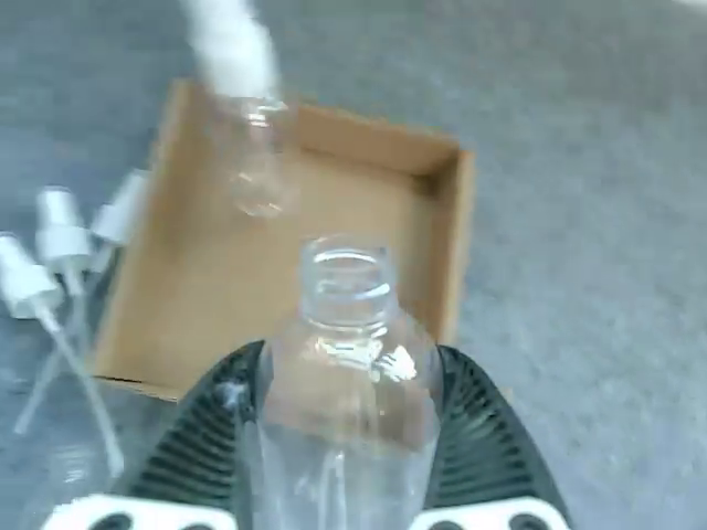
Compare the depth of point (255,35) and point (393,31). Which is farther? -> Point (393,31)
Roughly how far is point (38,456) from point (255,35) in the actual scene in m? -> Roughly 0.216 m
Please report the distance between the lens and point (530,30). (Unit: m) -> Roughly 0.335 m
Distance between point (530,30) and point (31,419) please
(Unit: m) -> Roughly 0.369 m
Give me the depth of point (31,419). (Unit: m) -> Roughly 0.239 m
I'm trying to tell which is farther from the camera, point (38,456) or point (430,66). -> Point (430,66)
